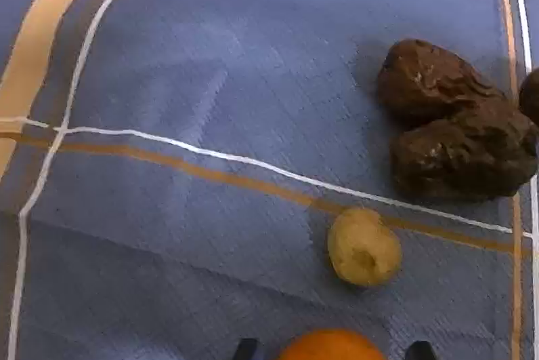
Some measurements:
The physical width of the small tan round fruit near <363, 247> comes out to 2.3 centimetres.
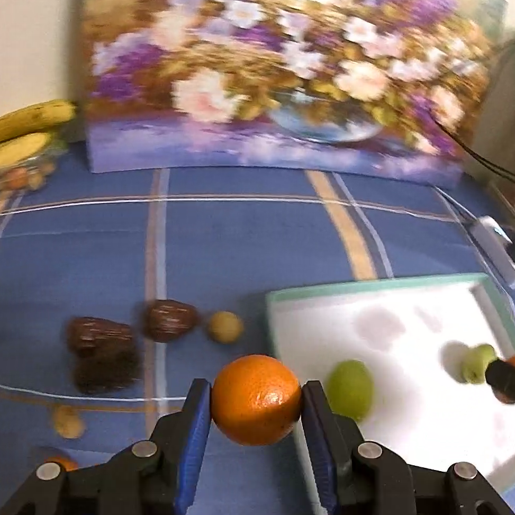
The physical width of the small yellow fruit near <225, 327> comes out to 2.8 centimetres.
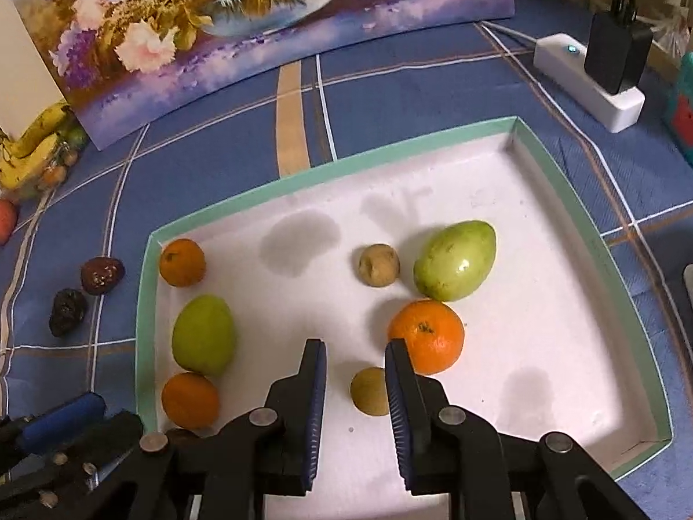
The physical width of the small tan fruit near <379, 266> comes out to 2.4 centimetres.
